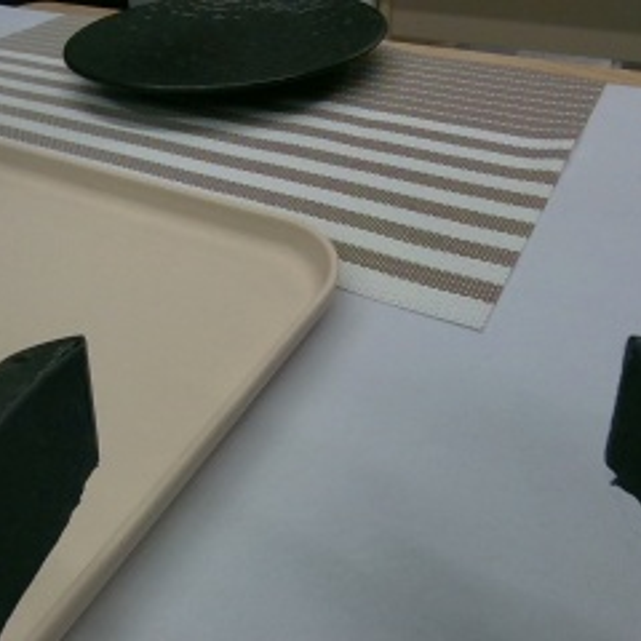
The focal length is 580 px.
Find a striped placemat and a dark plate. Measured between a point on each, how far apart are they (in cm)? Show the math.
Striped placemat: pixel (409, 161), depth ≈ 27.7 cm
Dark plate: pixel (174, 46), depth ≈ 39.8 cm
Gap across the image ≈ 17.8 cm
Depth gap = 39.8 − 27.7 = 12.1 cm
Total distance = √(gap across the image² + depth gap²) = √(17.8² + 12.1²) = 21.5 cm
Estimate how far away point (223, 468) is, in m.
0.154
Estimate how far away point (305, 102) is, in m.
0.337
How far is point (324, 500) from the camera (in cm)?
14.6
